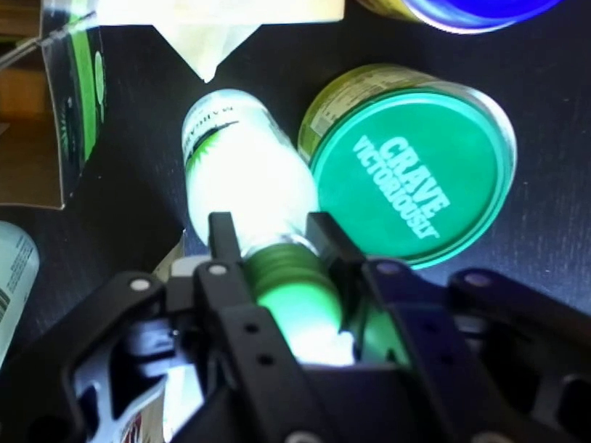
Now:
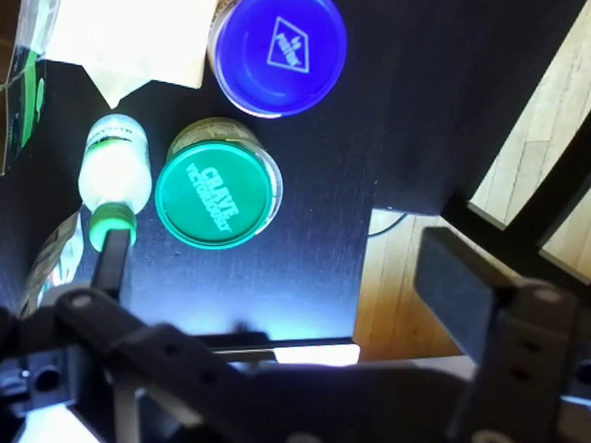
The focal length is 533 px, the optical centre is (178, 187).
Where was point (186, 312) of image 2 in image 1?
hidden
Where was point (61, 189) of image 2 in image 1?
[152, 216]
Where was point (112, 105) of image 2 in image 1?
[206, 78]
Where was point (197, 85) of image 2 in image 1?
[339, 14]
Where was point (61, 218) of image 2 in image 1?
[158, 256]
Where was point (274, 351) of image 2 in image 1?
hidden
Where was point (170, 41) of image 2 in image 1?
out of view
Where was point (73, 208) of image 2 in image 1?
[173, 240]
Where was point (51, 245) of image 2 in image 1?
hidden
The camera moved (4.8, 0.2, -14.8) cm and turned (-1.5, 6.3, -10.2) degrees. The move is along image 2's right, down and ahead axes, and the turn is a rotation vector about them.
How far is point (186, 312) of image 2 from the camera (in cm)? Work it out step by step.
Match in image 1: hidden, so can't triangulate
Depth by eye: about 52.7 cm
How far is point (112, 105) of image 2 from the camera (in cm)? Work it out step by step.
Match in image 1: (206, 78)
Lens distortion: small
Corrected for the turn = (206, 78) rotated by (1.5, -6.3, 10.2) degrees = (168, 65)
Disparity in x = 168 - 112 = 56 px
Pixels from centre = 168 - 178 = -10 px
Depth = (focal length * move right - pixels from centre * move ahead) / disparity = (533 * 4.8 - (-10) * (-14.8)) / 56 = (2558.4 - 148) / 56 = 2410.4 / 56 = 43.0 cm
